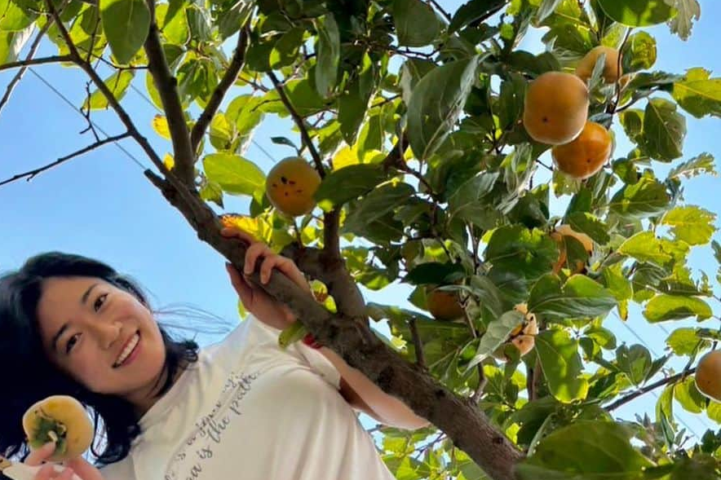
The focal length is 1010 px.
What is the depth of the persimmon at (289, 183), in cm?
158.0
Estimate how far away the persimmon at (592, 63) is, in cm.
150.8
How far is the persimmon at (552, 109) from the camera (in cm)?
129.4
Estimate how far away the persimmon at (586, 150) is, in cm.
145.1
